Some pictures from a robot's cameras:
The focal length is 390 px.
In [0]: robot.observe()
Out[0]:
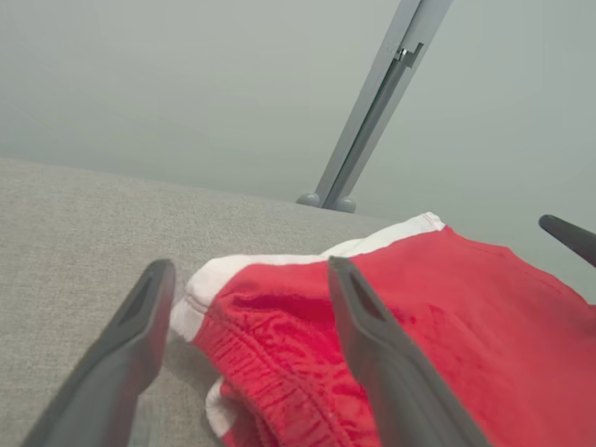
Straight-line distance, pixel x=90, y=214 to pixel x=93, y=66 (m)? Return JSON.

{"estimate_m": 0.323}

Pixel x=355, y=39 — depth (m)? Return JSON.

{"estimate_m": 0.545}

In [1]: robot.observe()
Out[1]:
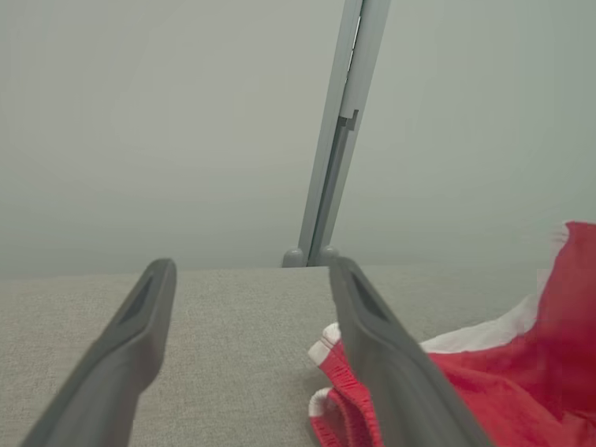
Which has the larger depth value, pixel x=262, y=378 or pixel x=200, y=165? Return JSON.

{"estimate": "pixel x=200, y=165"}

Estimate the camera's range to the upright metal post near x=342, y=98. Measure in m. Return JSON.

{"estimate_m": 0.663}

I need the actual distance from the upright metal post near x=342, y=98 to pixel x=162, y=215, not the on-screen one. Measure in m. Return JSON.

{"estimate_m": 0.355}

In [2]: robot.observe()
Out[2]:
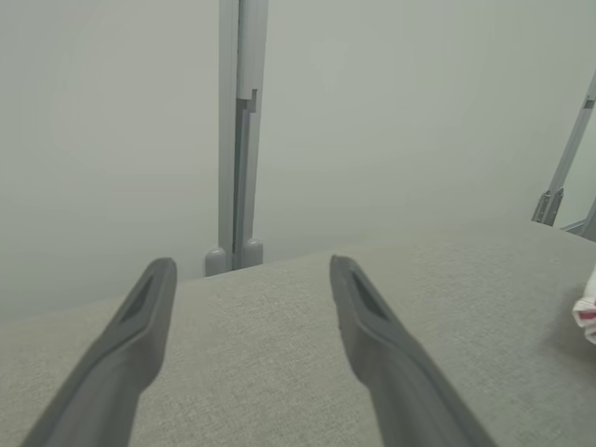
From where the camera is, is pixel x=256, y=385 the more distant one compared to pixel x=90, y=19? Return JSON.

{"estimate": false}

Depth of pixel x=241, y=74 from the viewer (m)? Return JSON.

{"estimate_m": 0.584}

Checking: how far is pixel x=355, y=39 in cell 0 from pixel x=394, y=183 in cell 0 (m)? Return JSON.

{"estimate_m": 0.268}

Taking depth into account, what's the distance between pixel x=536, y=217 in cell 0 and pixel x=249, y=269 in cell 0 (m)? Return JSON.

{"estimate_m": 0.884}

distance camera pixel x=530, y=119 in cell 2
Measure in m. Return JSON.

{"estimate_m": 1.004}

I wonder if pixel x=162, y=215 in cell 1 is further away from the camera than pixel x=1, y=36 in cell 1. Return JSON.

{"estimate": true}

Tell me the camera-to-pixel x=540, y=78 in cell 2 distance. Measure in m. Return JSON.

{"estimate_m": 0.956}

